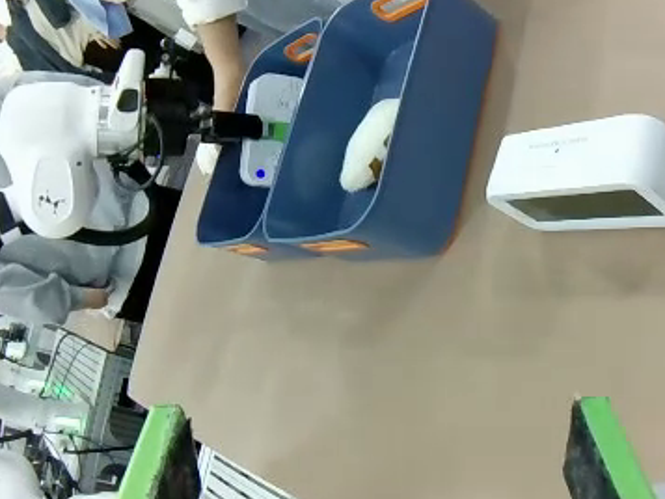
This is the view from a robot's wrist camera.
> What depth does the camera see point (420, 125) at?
About 55.4 centimetres.
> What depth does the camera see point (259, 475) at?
About 73.9 centimetres.
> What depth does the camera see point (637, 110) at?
About 45.3 centimetres.
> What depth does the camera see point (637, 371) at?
About 39.3 centimetres.
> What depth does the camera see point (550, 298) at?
About 47.5 centimetres.
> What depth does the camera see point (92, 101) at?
About 71.6 centimetres.
